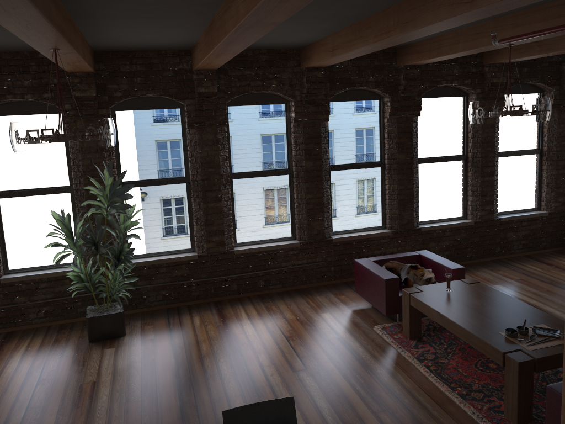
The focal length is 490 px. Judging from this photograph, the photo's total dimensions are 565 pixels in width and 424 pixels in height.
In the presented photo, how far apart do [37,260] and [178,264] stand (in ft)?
5.83

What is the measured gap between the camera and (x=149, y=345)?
553cm

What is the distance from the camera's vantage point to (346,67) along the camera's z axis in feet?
22.5

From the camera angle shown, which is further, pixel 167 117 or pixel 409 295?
pixel 167 117

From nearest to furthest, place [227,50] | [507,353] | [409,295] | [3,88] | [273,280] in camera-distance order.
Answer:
[507,353], [227,50], [409,295], [3,88], [273,280]

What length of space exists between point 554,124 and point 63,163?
24.7 feet

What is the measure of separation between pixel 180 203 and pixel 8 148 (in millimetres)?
2210

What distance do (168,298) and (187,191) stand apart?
4.82 ft

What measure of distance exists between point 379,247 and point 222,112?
10.2 feet

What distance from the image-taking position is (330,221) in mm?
7221

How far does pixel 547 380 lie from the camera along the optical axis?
442cm

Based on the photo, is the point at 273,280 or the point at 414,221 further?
the point at 414,221

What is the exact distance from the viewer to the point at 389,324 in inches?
226

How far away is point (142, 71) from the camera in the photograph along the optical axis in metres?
6.13

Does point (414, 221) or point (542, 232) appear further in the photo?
point (542, 232)

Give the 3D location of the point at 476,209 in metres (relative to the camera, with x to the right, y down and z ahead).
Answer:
(3.12, 0.32, 7.87)

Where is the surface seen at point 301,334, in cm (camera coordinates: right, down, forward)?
(22, 167, 564)

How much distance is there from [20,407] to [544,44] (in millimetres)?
7183

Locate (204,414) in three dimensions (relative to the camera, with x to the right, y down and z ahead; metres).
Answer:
(-0.66, 1.93, 4.19)

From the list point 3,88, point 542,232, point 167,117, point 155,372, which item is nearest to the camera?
point 155,372

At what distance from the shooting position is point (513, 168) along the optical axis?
8.13 metres

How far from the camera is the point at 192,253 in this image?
6.72 metres

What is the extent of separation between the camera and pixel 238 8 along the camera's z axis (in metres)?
3.28
